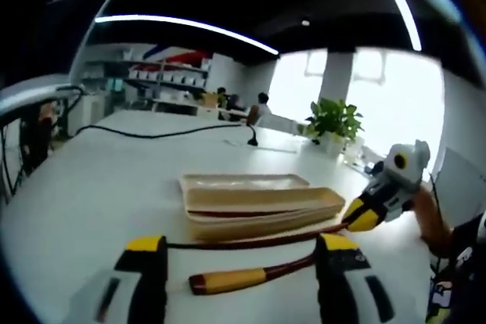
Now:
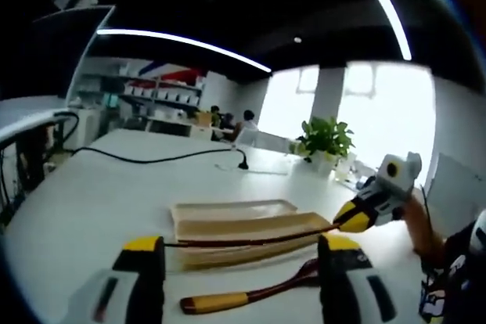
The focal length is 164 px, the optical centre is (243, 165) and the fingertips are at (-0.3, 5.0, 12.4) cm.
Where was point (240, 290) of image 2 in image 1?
[254, 266]
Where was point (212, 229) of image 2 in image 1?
[223, 200]
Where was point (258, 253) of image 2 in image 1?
[271, 225]
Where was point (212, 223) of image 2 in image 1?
[222, 193]
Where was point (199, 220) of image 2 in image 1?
[209, 190]
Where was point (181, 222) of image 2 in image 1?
[191, 192]
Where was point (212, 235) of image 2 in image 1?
[223, 206]
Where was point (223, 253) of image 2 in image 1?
[234, 223]
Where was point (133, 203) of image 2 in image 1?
[139, 176]
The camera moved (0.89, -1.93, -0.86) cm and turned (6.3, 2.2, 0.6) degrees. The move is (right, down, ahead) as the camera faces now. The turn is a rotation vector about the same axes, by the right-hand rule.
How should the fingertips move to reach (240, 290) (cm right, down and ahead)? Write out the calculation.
In image 1: (254, 266)
Lens distortion: too large to triangulate
Depth by eye ≈ 11.9 cm
Right of the camera ≈ -0.3 cm
Down from the camera ≈ 11.7 cm
Offset = (right, down, depth) - fingertips = (-0.3, 11.7, 11.9) - (-0.3, 5.0, 12.4) = (0.0, 6.7, -0.5) cm
Between the fingers? no
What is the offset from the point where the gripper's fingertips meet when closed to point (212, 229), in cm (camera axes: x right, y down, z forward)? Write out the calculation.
In image 1: (223, 200)
Lens distortion: too large to triangulate
Depth by eye ≈ 18.5 cm
Right of the camera ≈ -3.7 cm
Down from the camera ≈ 7.8 cm
Offset = (right, down, depth) - fingertips = (-3.7, 7.8, 18.5) - (-0.3, 5.0, 12.4) = (-3.4, 2.8, 6.1) cm
Between the fingers? no
